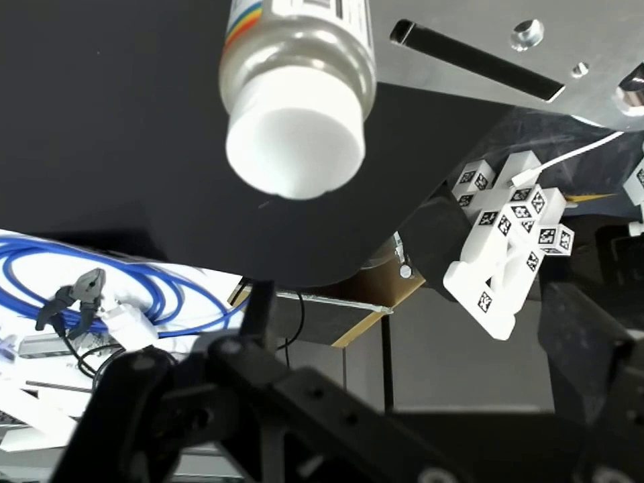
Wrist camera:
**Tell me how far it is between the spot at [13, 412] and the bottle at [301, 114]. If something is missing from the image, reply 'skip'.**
95.1 centimetres

